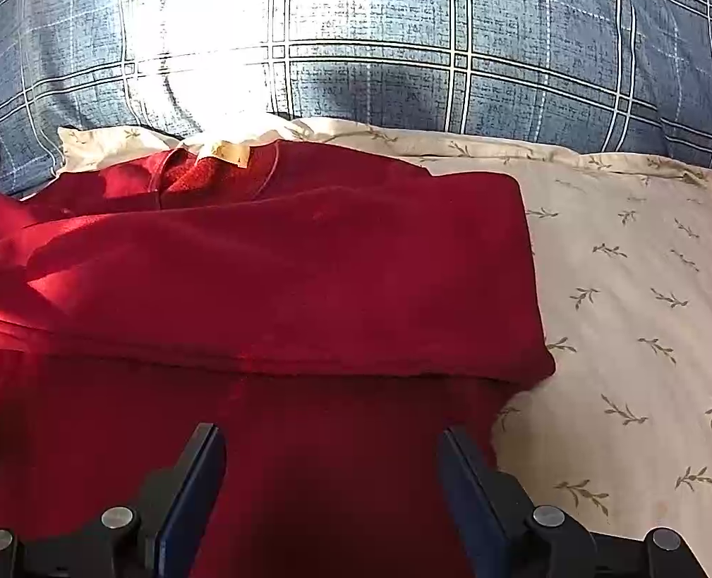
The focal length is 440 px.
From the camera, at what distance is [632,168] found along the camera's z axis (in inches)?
13.46

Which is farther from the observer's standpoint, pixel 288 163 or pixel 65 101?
pixel 65 101

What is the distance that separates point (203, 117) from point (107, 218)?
6.77 inches

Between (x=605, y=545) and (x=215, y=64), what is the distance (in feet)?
1.378

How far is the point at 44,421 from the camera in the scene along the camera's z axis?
0.166 meters

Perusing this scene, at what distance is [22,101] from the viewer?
1.146 feet

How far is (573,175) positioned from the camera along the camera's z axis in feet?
1.044

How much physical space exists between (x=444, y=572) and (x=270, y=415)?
9.5 centimetres

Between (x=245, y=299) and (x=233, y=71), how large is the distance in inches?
9.82

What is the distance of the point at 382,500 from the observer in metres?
0.148

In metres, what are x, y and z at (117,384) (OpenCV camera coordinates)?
(-0.115, 0.045, 0.183)

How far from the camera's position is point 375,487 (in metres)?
0.152

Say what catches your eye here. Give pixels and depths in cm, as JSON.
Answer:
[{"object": "cream label", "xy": [224, 150], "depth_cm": 31.4}]

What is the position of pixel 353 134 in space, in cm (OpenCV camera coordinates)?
(-0.1, -13.3, 35.7)

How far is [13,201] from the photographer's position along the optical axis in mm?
264

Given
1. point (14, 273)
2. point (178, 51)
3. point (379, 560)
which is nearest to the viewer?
point (379, 560)

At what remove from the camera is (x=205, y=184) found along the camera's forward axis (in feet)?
0.991
